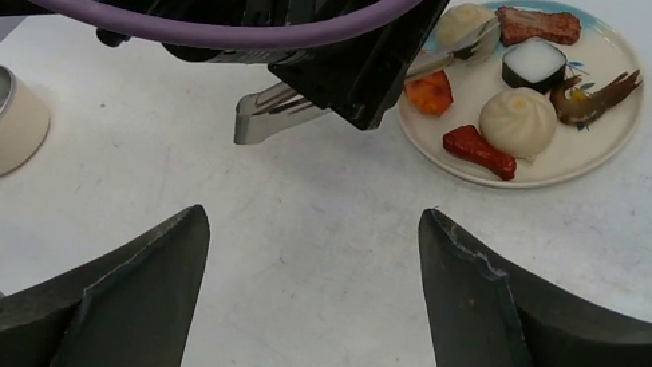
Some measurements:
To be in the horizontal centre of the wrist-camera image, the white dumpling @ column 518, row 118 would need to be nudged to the left.
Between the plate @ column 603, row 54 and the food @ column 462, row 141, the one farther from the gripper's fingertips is the plate.
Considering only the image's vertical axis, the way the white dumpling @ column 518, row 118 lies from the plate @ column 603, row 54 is down.
